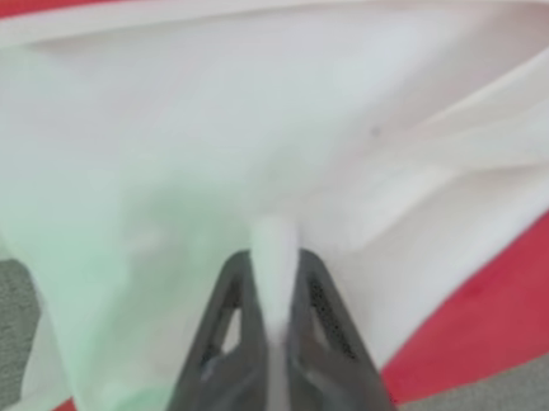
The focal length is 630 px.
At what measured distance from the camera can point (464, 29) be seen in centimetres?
13.1

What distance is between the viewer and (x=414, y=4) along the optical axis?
0.13 meters

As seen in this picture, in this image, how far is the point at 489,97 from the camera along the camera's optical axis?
0.13 meters

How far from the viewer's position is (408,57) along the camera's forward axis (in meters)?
0.13

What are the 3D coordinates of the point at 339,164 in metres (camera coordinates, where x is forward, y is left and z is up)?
(0.129, -0.013, 0.009)

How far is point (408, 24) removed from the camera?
12.9cm

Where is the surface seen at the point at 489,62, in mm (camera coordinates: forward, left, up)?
(133, -47, 31)

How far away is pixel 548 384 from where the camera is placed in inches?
6.99

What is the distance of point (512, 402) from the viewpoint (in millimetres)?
177

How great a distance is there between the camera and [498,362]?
0.17m

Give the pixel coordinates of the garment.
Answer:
[78,278]
